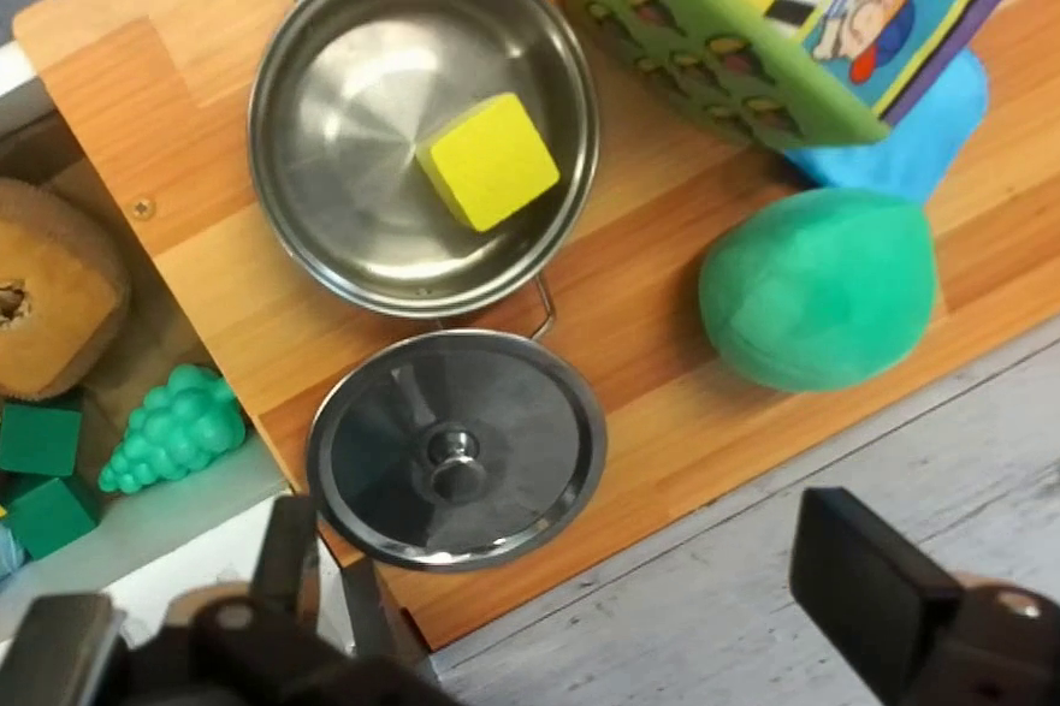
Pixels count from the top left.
In a 1x2 grid whose cells are indexed by decreasing x, which cell contains the green ball-like toy at column 816, row 289, column 1 or column 0?
Answer: Column 0.
In a mirror-image copy of this photo, is the lid at column 456, row 449 to the left or right of the green ball-like toy at column 816, row 289?
Answer: Right.
Would cropping away the left half of this picture keep the part of the small steel pan at column 357, row 230 in view?
Answer: No.
If the robot must leave behind whichever item appears nearer the bottom of the photo, which of the yellow block at column 491, row 162 or the green ball-like toy at column 816, row 289 does it take?
Answer: The yellow block.
